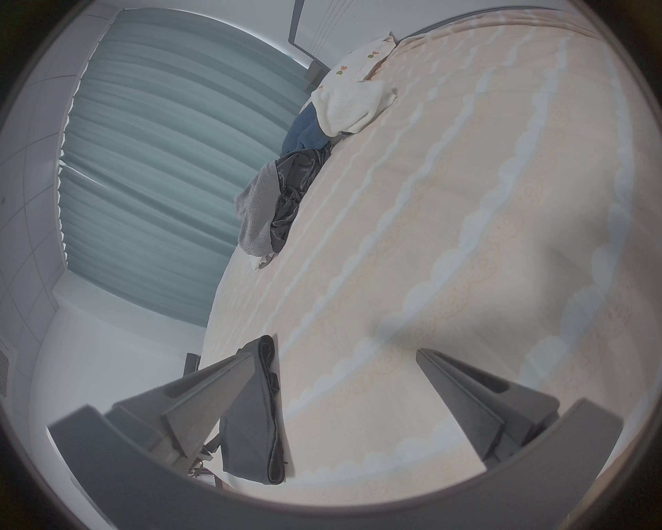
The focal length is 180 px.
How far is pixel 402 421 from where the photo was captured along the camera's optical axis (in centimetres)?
8.3

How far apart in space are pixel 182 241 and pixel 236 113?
131.3 centimetres

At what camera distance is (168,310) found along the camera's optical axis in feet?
6.41

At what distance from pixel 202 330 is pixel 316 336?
2994mm

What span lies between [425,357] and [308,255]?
8.18 inches

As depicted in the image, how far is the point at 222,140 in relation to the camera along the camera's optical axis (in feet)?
3.62

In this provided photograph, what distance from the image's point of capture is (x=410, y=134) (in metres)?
0.17

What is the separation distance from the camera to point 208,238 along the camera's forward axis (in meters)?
1.58

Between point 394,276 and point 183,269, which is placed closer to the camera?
point 394,276

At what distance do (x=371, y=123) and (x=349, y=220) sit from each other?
0.22 meters

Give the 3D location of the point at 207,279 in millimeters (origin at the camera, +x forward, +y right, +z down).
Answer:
(1860, -1462, 171)

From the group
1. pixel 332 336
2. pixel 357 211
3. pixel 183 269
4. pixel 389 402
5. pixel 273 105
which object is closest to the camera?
pixel 389 402

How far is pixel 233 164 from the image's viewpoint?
1.25 metres

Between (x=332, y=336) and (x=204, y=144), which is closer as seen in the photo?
(x=332, y=336)

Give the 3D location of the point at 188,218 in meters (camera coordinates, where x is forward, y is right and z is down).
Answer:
(1.395, -1.355, -0.439)

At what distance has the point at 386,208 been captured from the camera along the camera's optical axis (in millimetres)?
166

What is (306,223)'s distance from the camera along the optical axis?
31.6cm

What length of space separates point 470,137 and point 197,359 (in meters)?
3.04

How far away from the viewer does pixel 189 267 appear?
1.70m

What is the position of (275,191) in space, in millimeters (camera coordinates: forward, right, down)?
(372, -123, -163)

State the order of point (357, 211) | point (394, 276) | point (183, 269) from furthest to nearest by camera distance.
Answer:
point (183, 269) → point (357, 211) → point (394, 276)

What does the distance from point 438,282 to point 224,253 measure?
202.5 cm
